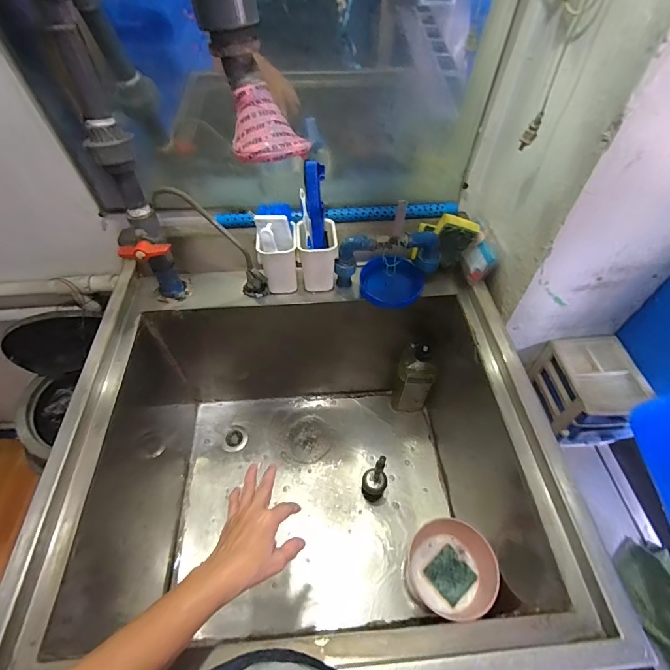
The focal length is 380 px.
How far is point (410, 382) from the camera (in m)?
0.914
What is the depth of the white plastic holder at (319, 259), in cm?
73.7
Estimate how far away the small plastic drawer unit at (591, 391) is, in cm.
76.6
